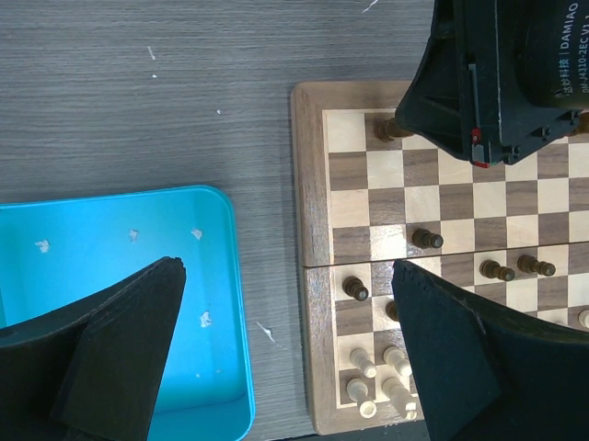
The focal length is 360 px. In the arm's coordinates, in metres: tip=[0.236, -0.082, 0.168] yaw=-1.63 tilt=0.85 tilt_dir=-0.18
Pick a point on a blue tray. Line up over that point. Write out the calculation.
Blue tray: at (66, 250)
Spot straight below the gripper: (263, 238)
Offset right in the picture ≈ -0.153 m
Offset up in the picture ≈ -0.008 m
Picture right, in the arm's axes = (cos(yaw), sin(yaw)) = (cos(-1.63), sin(-1.63)) = (-0.059, -0.998)
Picture up, in the arm's axes = (-sin(yaw), cos(yaw)) = (0.998, -0.059)
Move = offset right × picture right + offset up × picture up = -0.153 × (-0.059, -0.998) + (-0.008) × (0.998, -0.059) = (0.001, 0.153) m
Goal = tip + move = (0.236, -0.082) + (0.001, 0.153) = (0.237, 0.071) m
Length of the move = √(0.001² + 0.153²) = 0.153 m
Already lined up (within 0.02 m)? 0.153 ≥ 0.02, so no
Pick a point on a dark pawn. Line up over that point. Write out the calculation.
Dark pawn: at (354, 288)
Spot straight below the gripper: (263, 238)
Offset right in the picture ≈ 0.065 m
Offset up in the picture ≈ -0.035 m
Picture right, in the arm's axes = (cos(yaw), sin(yaw)) = (cos(-1.63), sin(-1.63)) = (-0.059, -0.998)
Picture up, in the arm's axes = (-sin(yaw), cos(yaw)) = (0.998, -0.059)
Move = offset right × picture right + offset up × picture up = 0.065 × (-0.059, -0.998) + (-0.035) × (0.998, -0.059) = (-0.039, -0.063) m
Goal = tip + move = (0.236, -0.082) + (-0.039, -0.063) = (0.197, -0.145) m
Length of the move = √((-0.039)² + (-0.063)²) = 0.074 m
Already lined up (within 0.02 m)? 0.074 ≥ 0.02, so no
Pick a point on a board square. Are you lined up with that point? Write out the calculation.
Board square: at (348, 175)
Spot straight below the gripper: (263, 238)
Offset right in the picture ≈ 0.064 m
Offset up in the picture ≈ 0.051 m
Picture right, in the arm's axes = (cos(yaw), sin(yaw)) = (cos(-1.63), sin(-1.63)) = (-0.059, -0.998)
Picture up, in the arm's axes = (-sin(yaw), cos(yaw)) = (0.998, -0.059)
Move = offset right × picture right + offset up × picture up = 0.064 × (-0.059, -0.998) + 0.051 × (0.998, -0.059) = (0.047, -0.067) m
Goal = tip + move = (0.236, -0.082) + (0.047, -0.067) = (0.283, -0.149) m
Length of the move = √(0.047² + (-0.067)²) = 0.082 m
Lined up (within 0.02 m)? 0.082 ≥ 0.02, so no
